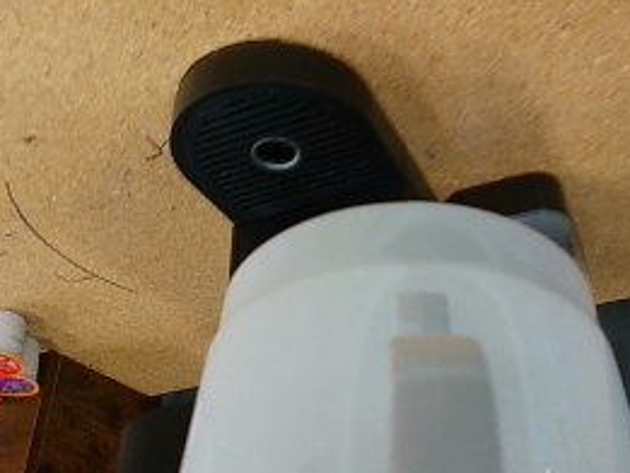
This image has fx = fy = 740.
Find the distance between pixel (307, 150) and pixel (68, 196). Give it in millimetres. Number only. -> 188
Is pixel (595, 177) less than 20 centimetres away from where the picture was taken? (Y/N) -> N.
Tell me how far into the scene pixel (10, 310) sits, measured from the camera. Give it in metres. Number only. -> 0.65
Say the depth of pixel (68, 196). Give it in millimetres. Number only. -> 510
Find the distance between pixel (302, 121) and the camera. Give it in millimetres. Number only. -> 396
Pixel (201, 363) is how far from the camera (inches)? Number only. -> 29
